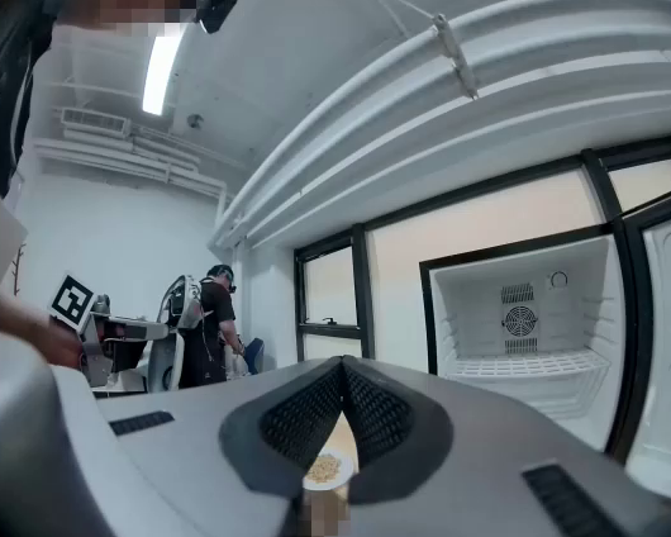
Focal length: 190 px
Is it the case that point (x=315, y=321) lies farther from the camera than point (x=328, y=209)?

yes

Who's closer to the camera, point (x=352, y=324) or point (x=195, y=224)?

point (x=352, y=324)

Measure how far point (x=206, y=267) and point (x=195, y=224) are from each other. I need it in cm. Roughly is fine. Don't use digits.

sixty-one centimetres

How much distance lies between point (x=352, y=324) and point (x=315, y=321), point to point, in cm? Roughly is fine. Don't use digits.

forty-nine centimetres

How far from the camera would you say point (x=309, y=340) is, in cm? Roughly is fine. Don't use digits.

one hundred ninety-three centimetres

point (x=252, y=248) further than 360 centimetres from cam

no

